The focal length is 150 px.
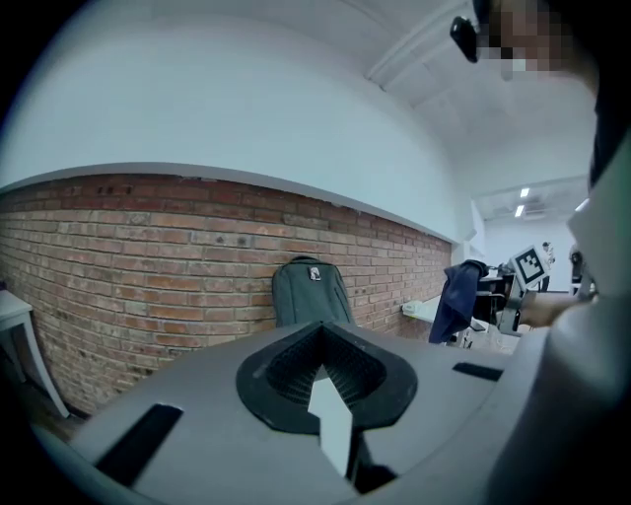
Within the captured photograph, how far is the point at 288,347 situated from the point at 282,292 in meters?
0.424

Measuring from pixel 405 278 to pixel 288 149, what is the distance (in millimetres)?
1146

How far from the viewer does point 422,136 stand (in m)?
1.139

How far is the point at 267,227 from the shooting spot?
0.604 m

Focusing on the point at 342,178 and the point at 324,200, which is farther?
the point at 324,200

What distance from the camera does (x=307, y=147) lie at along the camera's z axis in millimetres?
526

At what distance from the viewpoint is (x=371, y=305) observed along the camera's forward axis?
2.823ft

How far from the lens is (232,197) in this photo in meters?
0.537

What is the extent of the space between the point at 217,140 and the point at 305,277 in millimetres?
581

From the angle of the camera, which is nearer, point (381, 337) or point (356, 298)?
point (381, 337)

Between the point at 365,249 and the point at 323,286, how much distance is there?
1.395ft

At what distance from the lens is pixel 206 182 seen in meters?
0.488

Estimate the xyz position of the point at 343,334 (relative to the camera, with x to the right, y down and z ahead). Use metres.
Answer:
(0.017, 0.054, 0.087)

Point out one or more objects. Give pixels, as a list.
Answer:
- cloth (459, 295)

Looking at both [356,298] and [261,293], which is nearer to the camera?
[261,293]

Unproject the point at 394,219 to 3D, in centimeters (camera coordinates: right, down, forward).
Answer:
(50.0, -20.1, 88.3)

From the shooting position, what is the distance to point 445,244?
5.134ft

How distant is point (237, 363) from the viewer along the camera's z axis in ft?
0.182
